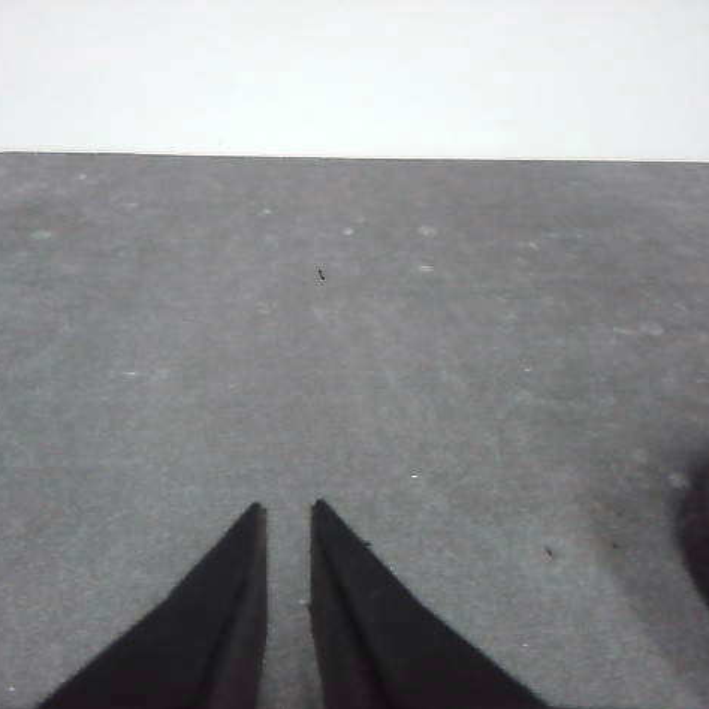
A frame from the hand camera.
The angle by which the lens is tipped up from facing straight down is 58 deg.
